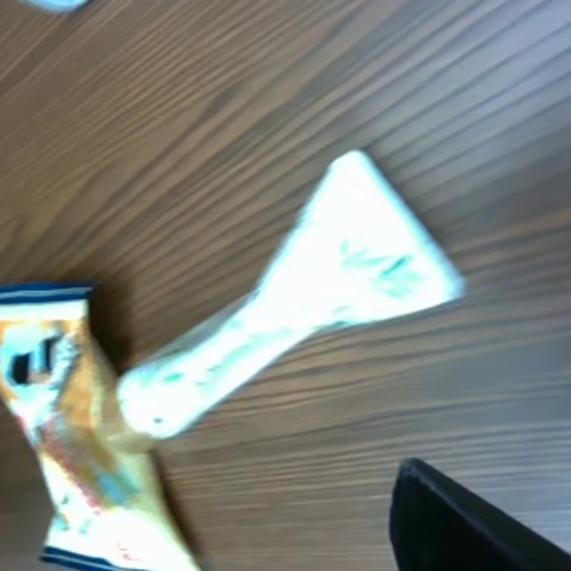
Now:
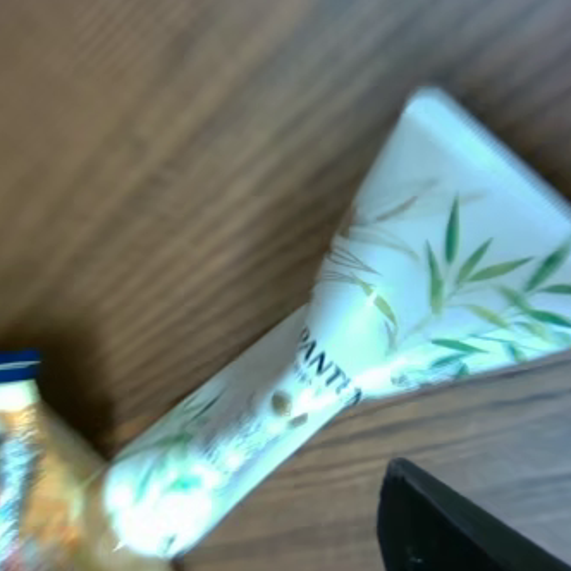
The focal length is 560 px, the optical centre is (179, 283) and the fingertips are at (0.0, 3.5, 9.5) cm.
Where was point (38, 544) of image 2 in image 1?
[66, 421]
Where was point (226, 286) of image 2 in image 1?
[224, 259]
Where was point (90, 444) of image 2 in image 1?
[111, 367]
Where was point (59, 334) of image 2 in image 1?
[105, 280]
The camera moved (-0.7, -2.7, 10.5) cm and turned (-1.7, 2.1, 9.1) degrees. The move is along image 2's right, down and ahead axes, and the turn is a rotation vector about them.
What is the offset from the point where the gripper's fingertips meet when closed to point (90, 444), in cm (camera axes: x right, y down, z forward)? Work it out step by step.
Match in image 1: (111, 367)
Lens distortion: small
With the camera's turn undone = (111, 367) rotated by (1.7, -2.1, -9.1) degrees = (103, 362)
Parallax in y = 362 − 444 = -82 px
Pixels from centre = 362 − 283 = 79 px
Depth = (focal length × move down − pixels from centre × move ahead) ÷ parallax = (560 × (-2.7) − 79 × 10.5) ÷ (-82) = (-1512 − 829.5) ÷ (-82) = -2341.5 ÷ (-82) = 28.6 cm
Right of the camera = (x − centre x) × depth ÷ focal length = (90 − 179) × 28.6 ÷ 560 = -4.5 cm
Down from the camera = (y − centre y) × depth ÷ focal length = (444 − 283) × 28.6 ÷ 560 = 8.2 cm
Offset = (right, down, depth) − fingertips = (-4.5, 8.2, 28.6) − (0.0, 3.5, 9.5) = (-4.5, 4.7, 19.1) cm
Would the fingertips close on that exact spot? no
